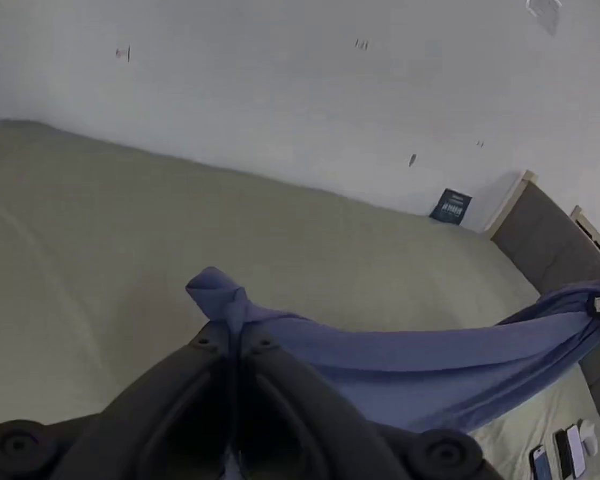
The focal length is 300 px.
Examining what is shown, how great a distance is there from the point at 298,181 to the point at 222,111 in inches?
13.07

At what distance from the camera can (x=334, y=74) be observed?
0.77 metres

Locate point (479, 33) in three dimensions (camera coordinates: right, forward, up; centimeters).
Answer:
(62.9, 73.7, 62.3)

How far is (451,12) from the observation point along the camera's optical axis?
68.4 centimetres

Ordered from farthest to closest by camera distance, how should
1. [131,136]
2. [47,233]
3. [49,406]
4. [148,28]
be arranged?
[131,136] → [148,28] → [47,233] → [49,406]

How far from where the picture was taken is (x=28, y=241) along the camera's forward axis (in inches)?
14.96

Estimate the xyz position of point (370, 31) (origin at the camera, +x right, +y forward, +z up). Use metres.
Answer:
(0.223, 0.703, 0.559)

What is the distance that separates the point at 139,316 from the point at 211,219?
0.30 metres

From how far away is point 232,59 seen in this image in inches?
27.27

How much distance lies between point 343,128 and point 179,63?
515mm

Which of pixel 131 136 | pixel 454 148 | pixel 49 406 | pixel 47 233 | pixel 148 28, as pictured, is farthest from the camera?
pixel 454 148

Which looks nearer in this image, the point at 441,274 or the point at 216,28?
the point at 216,28

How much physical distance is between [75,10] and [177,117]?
0.45m

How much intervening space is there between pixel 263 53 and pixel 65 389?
83.6 centimetres

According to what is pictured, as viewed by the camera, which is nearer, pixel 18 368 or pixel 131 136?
pixel 18 368

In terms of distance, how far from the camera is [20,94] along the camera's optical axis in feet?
1.91

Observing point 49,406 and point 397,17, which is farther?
point 397,17

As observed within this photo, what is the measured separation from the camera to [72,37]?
53.5cm

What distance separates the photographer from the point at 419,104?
0.87 metres

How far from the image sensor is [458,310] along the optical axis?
733mm

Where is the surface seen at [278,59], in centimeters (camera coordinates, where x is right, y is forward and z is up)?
(-4.2, 71.6, 48.0)

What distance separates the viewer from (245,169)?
0.91 metres

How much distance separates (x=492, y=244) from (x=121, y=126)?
1.48 m
